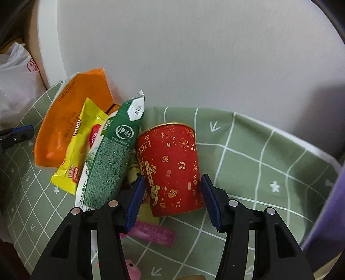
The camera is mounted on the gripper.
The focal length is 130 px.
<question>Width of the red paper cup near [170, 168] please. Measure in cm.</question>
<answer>Maybe 5.2 cm.</answer>
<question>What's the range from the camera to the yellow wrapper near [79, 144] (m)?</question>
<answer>0.130 m, roughly.</answer>
